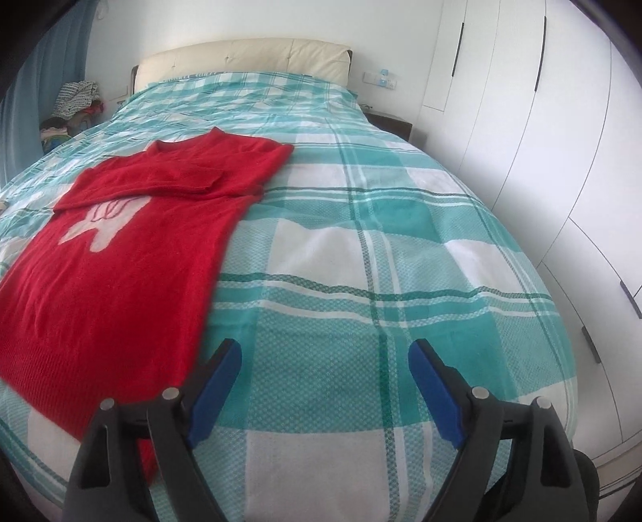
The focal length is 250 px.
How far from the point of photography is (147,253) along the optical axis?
164 mm

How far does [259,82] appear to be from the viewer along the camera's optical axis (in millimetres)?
1105

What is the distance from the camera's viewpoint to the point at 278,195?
28.1 centimetres

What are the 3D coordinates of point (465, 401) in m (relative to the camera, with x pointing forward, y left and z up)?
(0.065, -0.048, -0.042)

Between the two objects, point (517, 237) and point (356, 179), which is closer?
point (356, 179)

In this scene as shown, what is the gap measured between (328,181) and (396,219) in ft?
0.35

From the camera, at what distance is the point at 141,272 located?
150mm

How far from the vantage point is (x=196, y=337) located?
0.13m

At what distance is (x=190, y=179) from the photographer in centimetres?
26.3

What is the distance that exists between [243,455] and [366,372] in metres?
0.08

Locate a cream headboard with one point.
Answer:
(241, 60)

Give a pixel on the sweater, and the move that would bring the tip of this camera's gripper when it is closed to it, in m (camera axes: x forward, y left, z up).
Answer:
[120, 273], offset (0.016, 0.159, 0.039)

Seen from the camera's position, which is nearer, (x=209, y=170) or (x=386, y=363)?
(x=386, y=363)

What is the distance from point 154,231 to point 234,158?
0.611 feet

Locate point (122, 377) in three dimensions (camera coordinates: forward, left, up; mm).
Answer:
(101, 120, -60)

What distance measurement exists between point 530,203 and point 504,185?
0.19m

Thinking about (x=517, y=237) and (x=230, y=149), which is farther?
(x=517, y=237)

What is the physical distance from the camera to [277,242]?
192 millimetres

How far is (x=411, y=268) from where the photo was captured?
0.653 feet
